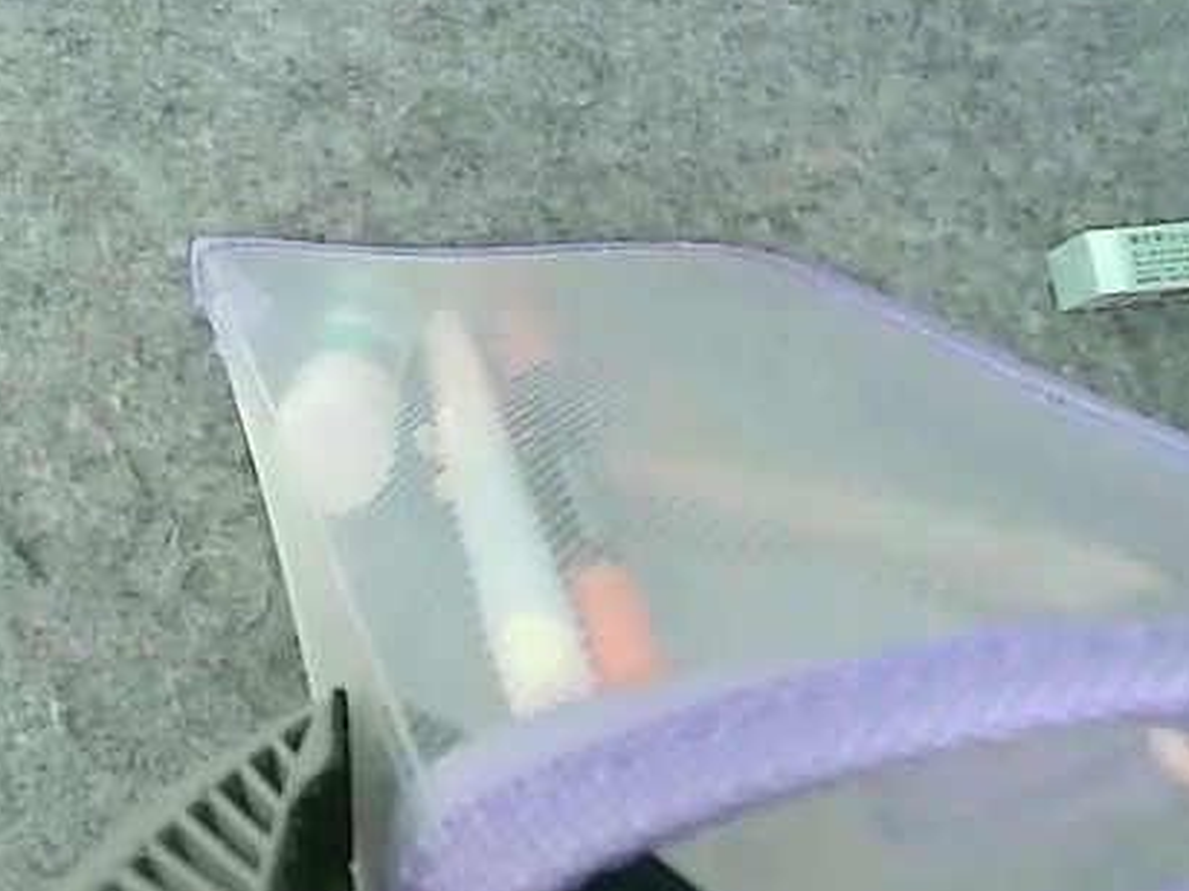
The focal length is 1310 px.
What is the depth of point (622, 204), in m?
0.304
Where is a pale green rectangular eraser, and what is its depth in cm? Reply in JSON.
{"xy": [1181, 259], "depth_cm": 30.9}
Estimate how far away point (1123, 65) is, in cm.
33.7
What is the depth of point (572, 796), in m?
0.099
